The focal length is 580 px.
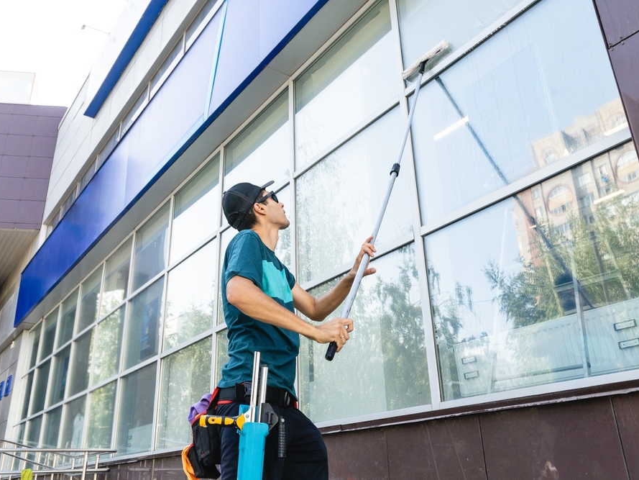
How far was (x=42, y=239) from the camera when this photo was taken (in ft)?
43.4

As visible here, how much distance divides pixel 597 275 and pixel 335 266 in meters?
2.09

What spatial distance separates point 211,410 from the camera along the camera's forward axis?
2308 millimetres

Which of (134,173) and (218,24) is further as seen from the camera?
(134,173)

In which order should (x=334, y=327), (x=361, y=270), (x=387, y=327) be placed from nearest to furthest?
(x=334, y=327) → (x=361, y=270) → (x=387, y=327)

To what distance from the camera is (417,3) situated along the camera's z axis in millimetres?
4216

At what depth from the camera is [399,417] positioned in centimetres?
326

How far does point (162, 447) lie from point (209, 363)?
1220 millimetres

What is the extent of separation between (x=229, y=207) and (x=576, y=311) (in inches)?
66.3

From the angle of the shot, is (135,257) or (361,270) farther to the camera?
(135,257)

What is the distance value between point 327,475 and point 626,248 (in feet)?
5.29

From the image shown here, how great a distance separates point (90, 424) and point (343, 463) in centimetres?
584

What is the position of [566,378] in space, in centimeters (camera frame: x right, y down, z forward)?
(111, 62, 261)

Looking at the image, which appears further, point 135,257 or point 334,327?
point 135,257

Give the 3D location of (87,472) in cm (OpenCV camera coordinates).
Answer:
(-290, 290, 719)

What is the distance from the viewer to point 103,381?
26.6 ft

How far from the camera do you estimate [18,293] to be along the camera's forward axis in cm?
1341

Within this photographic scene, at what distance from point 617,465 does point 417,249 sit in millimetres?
1670

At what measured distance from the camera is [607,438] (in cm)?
227

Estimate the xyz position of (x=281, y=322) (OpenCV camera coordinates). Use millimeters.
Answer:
(-142, 306, 2151)

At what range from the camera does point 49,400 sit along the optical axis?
10.4 metres

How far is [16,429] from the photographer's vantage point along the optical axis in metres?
12.1

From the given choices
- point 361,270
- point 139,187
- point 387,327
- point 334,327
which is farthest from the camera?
point 139,187
